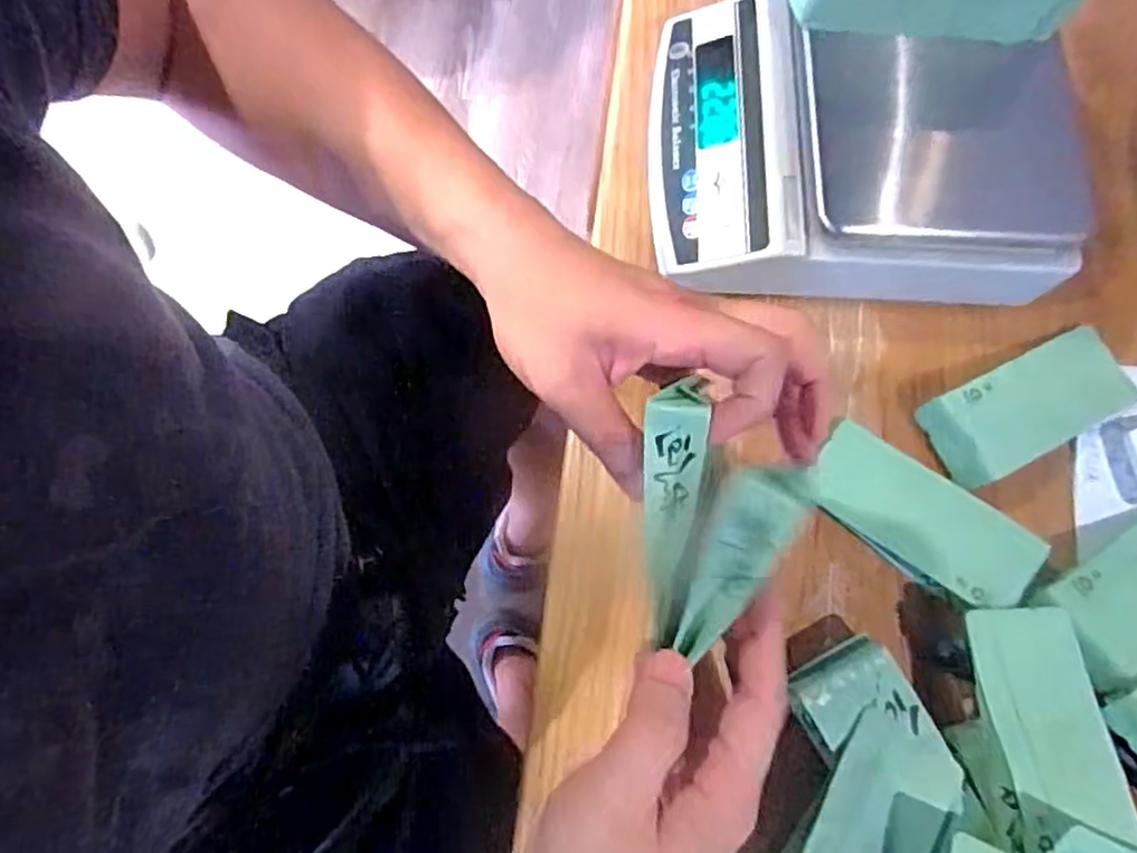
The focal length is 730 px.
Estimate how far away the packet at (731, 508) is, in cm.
28.3
